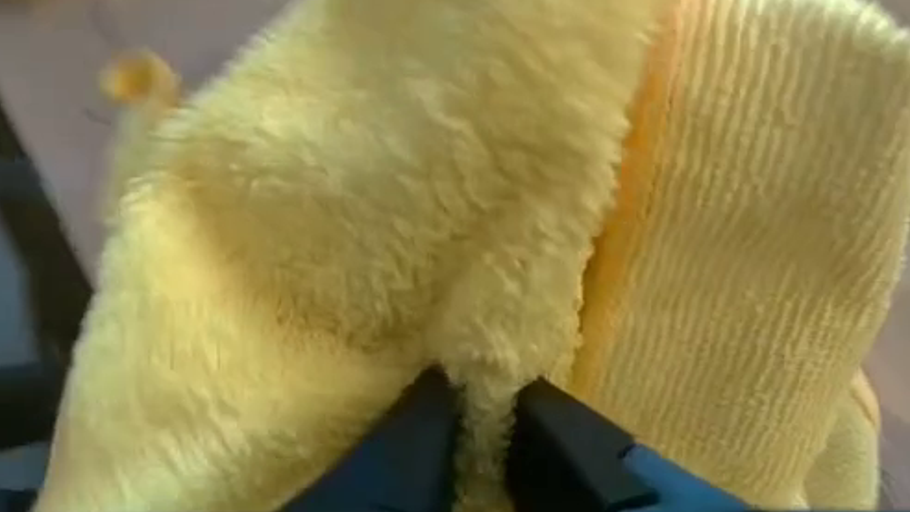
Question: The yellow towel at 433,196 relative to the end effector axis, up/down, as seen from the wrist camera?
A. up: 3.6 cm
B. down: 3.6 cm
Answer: A

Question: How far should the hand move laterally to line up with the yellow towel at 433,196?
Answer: left: 0.9 cm

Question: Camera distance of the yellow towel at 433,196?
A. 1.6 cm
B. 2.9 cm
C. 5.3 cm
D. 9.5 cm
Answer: D

